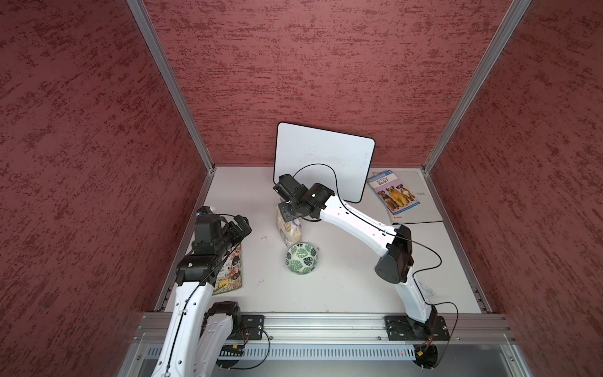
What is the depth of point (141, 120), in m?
0.761
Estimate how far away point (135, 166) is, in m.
0.734
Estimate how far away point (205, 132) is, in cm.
110.5
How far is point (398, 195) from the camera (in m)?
1.083
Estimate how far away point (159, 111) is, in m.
0.854
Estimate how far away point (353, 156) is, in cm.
94.4
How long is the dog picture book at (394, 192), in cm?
21.4
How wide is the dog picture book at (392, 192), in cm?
13.3
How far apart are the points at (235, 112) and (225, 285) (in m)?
0.723
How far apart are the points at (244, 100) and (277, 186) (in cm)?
54.2
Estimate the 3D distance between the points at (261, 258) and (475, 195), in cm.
90.1
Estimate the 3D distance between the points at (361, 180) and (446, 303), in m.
0.509
